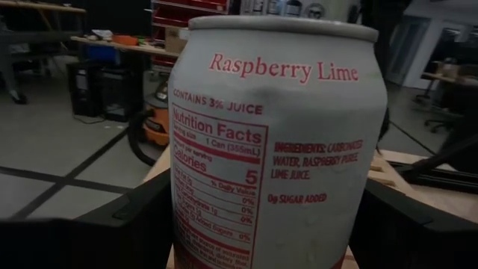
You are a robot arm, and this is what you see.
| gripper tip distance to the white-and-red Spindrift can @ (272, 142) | 53 mm |
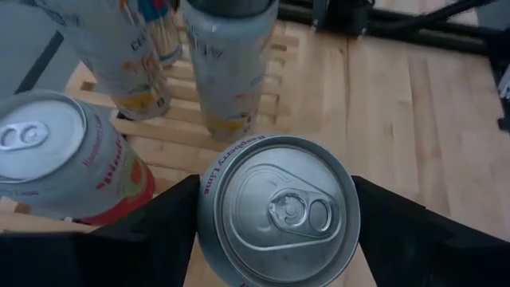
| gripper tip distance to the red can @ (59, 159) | 115 mm |
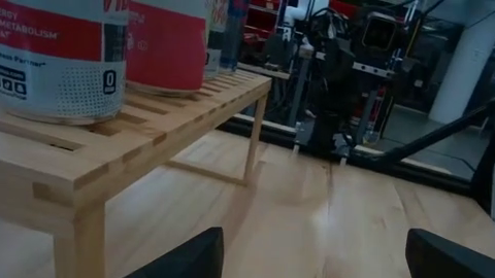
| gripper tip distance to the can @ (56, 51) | 137 mm |
